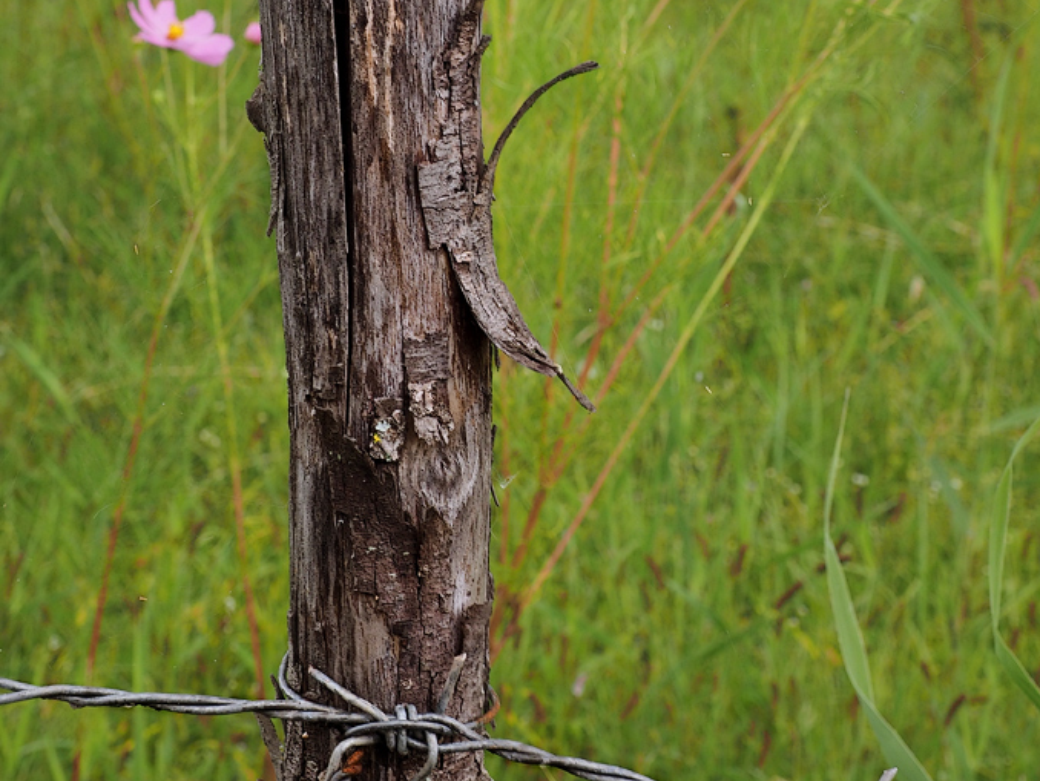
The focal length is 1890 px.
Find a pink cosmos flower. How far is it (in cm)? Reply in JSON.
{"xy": [180, 31], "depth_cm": 116.3}
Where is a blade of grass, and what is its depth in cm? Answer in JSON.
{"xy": [873, 714], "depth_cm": 87.2}
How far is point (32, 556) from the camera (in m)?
1.47
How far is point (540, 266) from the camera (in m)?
1.26
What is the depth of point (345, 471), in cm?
82.5
